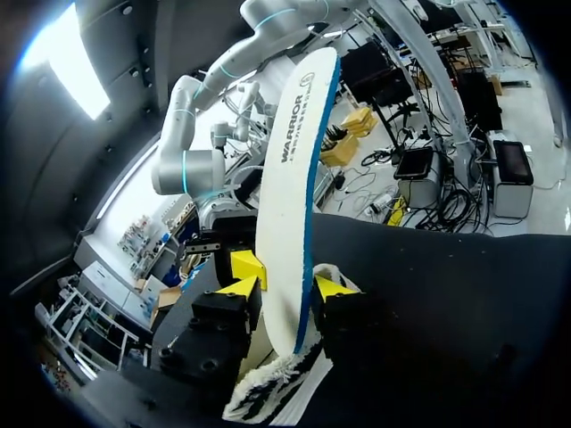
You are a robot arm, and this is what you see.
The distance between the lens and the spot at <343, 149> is 208 cm.
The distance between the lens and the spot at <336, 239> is 27 cm.
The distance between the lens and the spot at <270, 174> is 14 cm.
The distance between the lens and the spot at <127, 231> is 342 cm.
